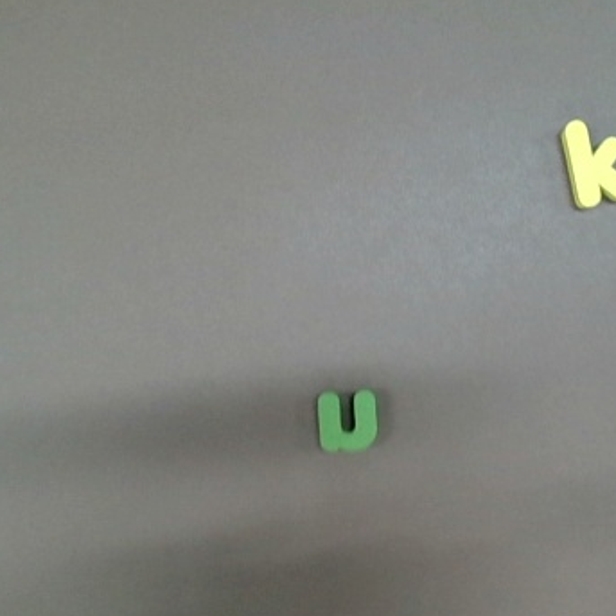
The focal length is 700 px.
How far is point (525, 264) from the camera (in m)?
0.280
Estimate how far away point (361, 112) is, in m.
0.273
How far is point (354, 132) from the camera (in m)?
0.274
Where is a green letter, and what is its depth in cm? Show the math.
Position in the image: (336, 439)
Edge pixels: (318, 423), (375, 420)
Size in pixels = √((375 − 318)² + (423 − 420)²) = 57 px
Real size ≈ 2.3 cm
Distance = focal length × real size ÷ size in pixels = 700 × 2.3 ÷ 57 = 28.2 cm
